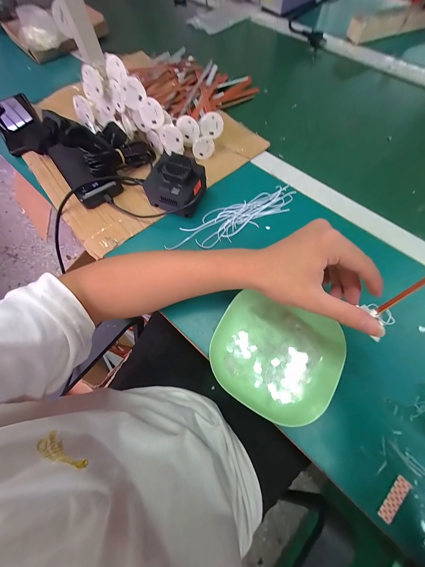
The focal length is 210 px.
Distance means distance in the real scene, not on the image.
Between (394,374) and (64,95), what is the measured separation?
0.78 metres

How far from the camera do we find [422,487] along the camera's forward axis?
0.22 metres

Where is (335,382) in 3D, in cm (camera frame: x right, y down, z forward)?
(13.4, 10.8, 23.2)

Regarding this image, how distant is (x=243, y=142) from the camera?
400 millimetres

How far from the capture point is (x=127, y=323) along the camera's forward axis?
45.4 cm

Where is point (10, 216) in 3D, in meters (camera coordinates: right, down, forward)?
(-1.290, -0.430, 1.357)

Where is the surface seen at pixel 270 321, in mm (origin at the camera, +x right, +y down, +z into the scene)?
(77, 51, 283)

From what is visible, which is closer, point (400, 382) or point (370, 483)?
point (370, 483)

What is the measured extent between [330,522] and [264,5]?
1214mm

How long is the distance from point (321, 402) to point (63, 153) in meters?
0.53

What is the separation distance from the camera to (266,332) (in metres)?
0.28

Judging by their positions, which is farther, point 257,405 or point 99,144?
point 99,144

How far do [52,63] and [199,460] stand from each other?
3.201ft

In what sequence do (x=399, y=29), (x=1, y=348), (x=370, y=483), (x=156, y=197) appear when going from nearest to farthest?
(x=1, y=348) → (x=370, y=483) → (x=156, y=197) → (x=399, y=29)

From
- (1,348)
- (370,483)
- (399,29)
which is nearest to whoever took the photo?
(1,348)

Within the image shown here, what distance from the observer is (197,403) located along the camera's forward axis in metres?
0.41

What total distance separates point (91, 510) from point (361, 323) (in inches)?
10.70

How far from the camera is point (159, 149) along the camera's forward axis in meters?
0.40

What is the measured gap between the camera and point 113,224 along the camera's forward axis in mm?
352

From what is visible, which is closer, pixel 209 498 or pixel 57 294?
pixel 57 294

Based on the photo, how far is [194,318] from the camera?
0.33m

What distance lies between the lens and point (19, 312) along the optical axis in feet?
0.67

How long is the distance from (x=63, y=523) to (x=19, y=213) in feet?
5.77
